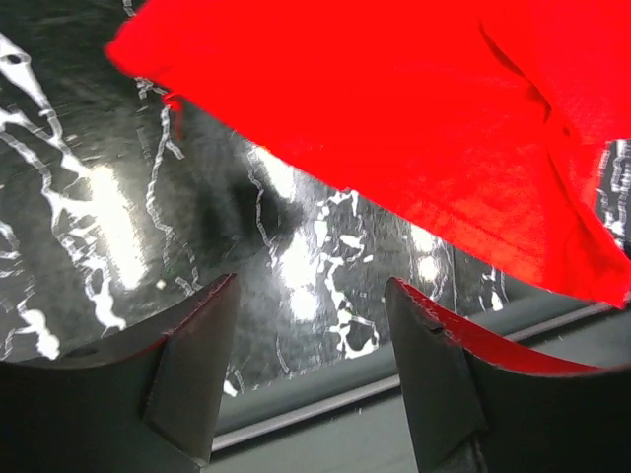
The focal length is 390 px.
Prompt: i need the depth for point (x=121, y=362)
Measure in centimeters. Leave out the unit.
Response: 6.7

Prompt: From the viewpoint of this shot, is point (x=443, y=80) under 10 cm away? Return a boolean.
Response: False

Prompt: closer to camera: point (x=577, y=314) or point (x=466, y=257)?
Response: point (x=466, y=257)

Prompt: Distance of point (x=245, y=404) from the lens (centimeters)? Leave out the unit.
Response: 24.1

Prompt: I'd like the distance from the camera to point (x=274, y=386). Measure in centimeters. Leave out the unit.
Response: 24.3

